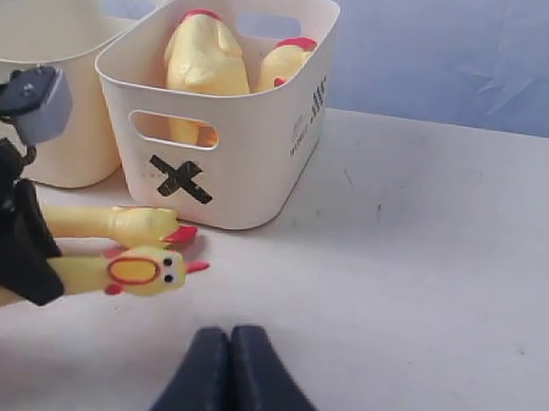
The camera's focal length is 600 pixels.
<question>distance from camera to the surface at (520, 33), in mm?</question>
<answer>735 millimetres.</answer>
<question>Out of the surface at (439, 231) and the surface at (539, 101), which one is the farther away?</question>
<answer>The more distant is the surface at (539, 101).</answer>
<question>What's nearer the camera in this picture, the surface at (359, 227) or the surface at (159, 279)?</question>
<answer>The surface at (159, 279) is in front.</answer>
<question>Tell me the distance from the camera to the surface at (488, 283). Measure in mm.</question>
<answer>Close to 502 millimetres.</answer>
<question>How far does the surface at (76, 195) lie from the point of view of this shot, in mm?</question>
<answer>Maybe 590 millimetres.</answer>
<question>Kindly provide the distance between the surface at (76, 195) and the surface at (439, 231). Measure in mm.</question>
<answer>About 350 millimetres.</answer>
